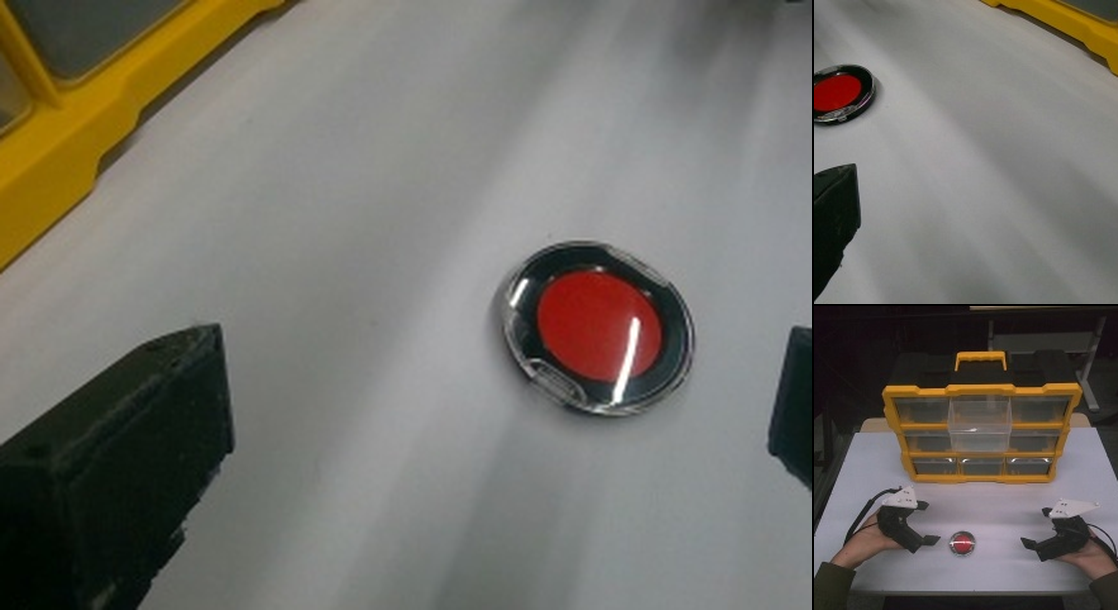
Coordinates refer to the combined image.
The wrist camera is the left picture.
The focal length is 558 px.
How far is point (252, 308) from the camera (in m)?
0.18
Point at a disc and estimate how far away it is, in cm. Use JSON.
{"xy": [598, 332], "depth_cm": 17.6}
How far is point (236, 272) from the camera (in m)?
0.18
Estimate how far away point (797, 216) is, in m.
0.22
